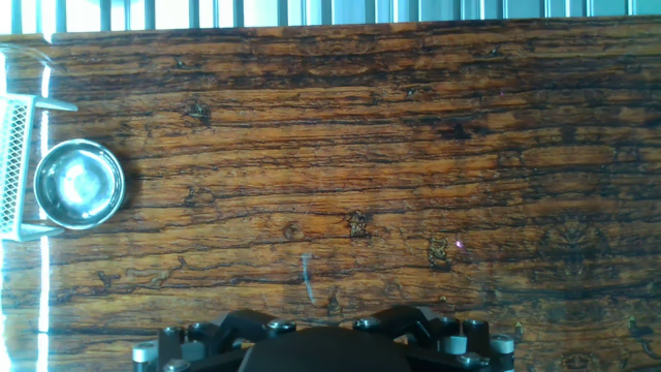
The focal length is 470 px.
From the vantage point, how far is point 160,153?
1.394 ft

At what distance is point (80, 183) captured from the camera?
1.377 feet

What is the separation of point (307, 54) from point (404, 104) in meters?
0.100

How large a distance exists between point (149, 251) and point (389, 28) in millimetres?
299

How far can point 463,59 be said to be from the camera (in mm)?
430

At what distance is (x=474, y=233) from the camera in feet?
1.409

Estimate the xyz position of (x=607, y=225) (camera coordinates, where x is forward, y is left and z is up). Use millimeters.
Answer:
(431, -252, -40)

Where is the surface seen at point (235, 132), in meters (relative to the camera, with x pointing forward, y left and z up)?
(0.426, 0.089, 0.045)

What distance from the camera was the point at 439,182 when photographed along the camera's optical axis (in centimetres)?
42.9

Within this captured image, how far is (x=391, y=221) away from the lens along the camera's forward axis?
42.8 centimetres

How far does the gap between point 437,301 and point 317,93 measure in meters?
0.220

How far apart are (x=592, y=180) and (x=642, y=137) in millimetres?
62

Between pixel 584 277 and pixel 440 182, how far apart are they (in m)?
0.158

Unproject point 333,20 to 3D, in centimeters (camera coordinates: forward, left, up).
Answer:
(42.9, 0.1, 14.8)

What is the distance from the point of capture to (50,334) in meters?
0.422

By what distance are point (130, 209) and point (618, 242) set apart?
0.447 metres

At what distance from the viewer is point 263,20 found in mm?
428

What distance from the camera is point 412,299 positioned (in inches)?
16.87
